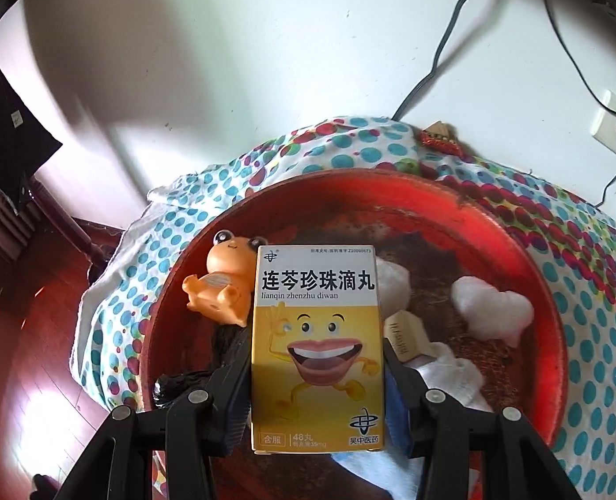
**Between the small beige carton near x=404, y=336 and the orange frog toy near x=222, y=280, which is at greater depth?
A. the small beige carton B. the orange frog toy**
B

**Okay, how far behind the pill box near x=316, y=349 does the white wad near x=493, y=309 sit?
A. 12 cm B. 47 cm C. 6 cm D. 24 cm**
C

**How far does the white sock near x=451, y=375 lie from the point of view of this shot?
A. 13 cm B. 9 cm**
A

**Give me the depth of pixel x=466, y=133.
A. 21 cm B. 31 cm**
B

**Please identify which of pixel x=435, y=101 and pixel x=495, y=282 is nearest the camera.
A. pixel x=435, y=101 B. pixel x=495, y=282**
B

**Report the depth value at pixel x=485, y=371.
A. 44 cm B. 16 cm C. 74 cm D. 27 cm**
B

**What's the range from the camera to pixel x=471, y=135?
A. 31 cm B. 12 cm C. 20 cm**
A

